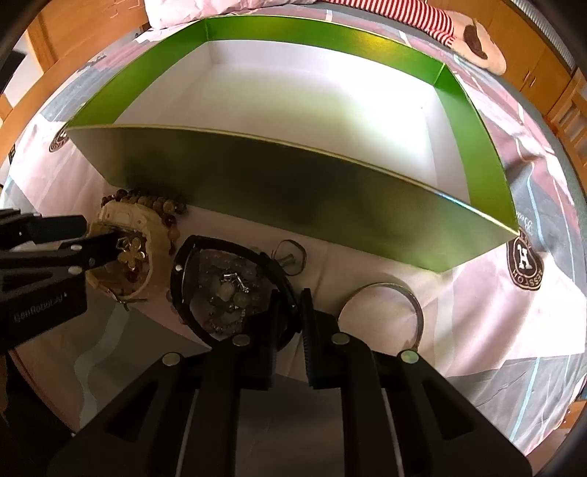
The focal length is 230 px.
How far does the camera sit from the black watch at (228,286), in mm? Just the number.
111
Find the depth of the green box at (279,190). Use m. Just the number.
0.098
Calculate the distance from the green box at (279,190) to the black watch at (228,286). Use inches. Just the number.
2.1
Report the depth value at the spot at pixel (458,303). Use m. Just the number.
0.125
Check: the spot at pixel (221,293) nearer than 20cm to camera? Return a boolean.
true
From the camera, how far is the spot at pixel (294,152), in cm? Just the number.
7.2
